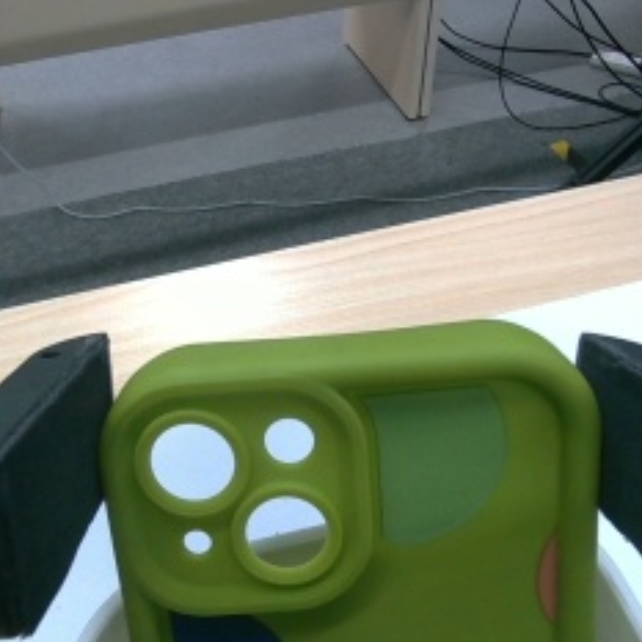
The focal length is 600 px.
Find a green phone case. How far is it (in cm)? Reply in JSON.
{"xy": [414, 433], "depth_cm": 8.5}
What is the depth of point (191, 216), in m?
1.43
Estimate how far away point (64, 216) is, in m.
1.47
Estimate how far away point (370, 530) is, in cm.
8.4
